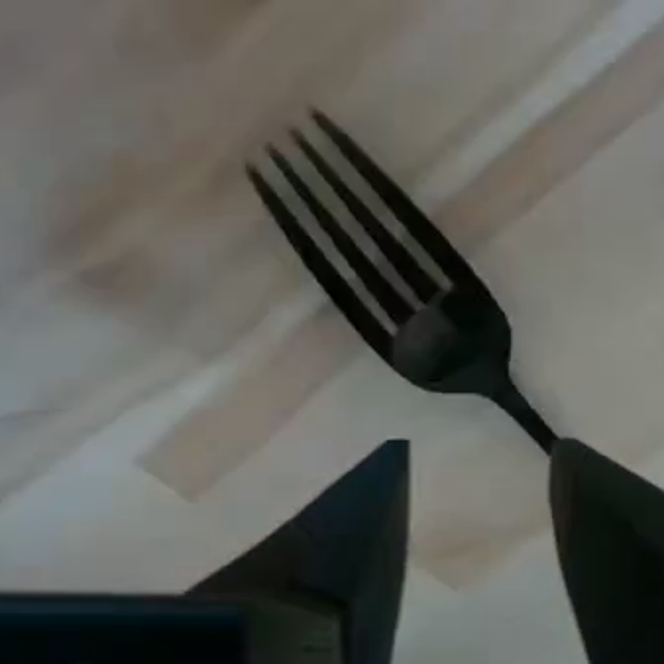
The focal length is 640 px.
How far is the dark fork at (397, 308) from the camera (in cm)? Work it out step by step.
Actual span ≈ 2.4 cm
Edge pixels: (363, 338), (458, 256)
Span in the image = √((458 - 363)² + (338 - 256)²) = 125 px
Depth = focal length · actual span / span in the image = 640 · 2.4 / 125 = 12.3 cm
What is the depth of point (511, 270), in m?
0.132
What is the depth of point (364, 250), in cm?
11.8
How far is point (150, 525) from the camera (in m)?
0.143
